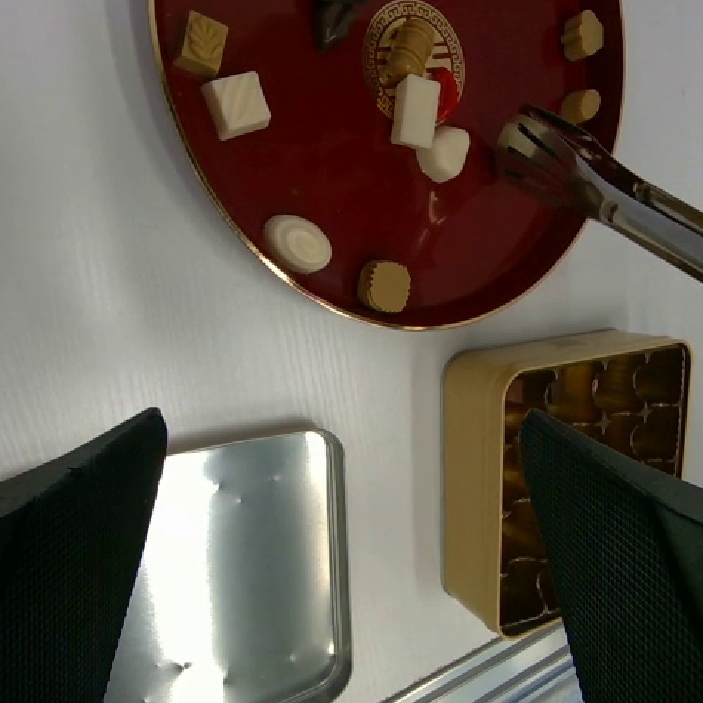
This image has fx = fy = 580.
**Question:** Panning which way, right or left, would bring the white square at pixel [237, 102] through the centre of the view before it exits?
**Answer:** left

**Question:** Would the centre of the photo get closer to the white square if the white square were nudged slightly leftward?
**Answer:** no

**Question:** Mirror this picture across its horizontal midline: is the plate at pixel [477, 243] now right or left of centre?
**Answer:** right

